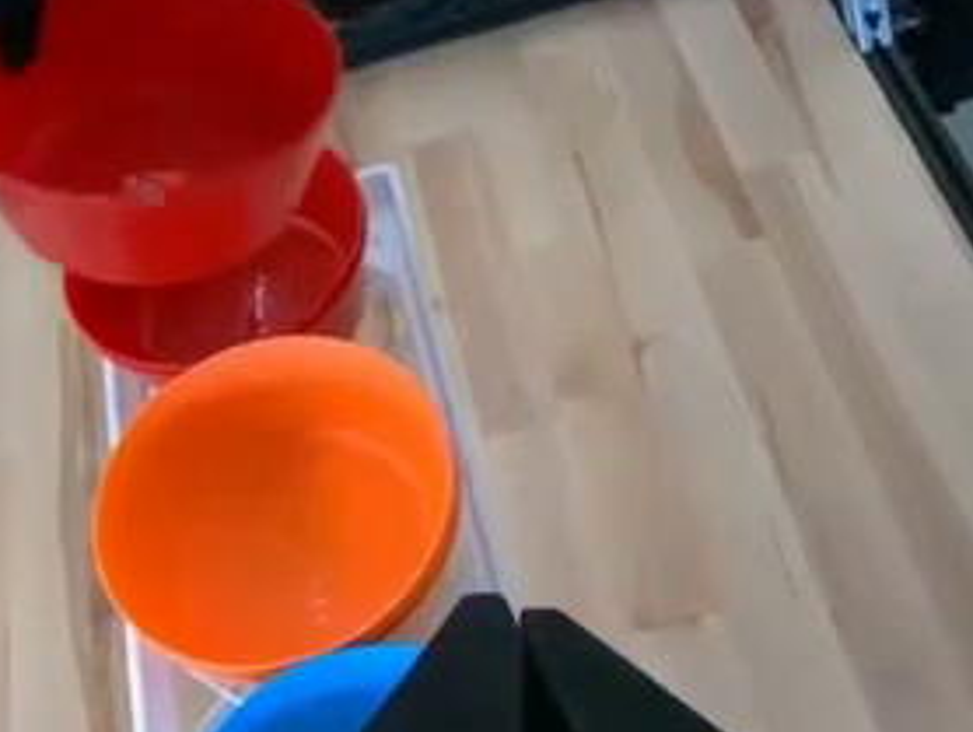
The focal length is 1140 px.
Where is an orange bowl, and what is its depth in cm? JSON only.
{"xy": [271, 530], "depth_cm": 40.1}
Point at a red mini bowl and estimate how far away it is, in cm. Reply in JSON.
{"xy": [141, 145], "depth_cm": 37.6}
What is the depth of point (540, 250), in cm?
64.4
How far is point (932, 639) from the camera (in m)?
0.50
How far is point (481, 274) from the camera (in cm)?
64.3
